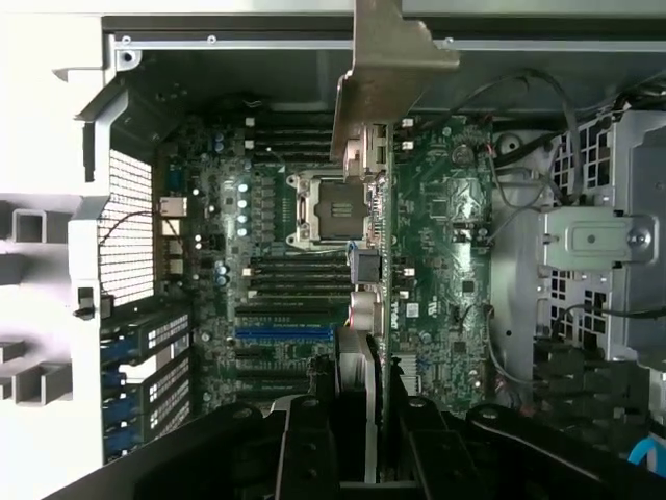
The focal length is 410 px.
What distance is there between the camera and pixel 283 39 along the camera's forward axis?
0.237 meters

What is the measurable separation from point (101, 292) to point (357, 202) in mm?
225

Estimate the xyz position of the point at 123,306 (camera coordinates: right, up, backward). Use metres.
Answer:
(-0.153, -0.038, -0.299)

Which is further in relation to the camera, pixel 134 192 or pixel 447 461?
pixel 134 192

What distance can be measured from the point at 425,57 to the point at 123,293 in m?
0.283

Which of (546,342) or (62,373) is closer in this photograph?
(546,342)

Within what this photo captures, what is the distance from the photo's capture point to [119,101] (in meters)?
0.252

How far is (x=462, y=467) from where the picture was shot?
0.258ft

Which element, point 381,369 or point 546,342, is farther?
point 546,342

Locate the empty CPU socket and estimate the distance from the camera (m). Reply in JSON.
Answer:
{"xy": [328, 208], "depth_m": 0.384}

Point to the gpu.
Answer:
(370, 313)

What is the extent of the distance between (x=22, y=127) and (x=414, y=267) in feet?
1.346

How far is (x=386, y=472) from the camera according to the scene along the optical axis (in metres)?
0.113

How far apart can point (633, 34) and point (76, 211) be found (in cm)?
35.5

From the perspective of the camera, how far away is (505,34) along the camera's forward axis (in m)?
0.242

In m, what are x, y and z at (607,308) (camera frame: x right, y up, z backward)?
(0.216, -0.042, -0.317)

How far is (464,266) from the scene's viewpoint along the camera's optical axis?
389 millimetres

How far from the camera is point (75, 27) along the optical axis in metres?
0.235

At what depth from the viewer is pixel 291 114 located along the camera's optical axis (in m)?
0.381
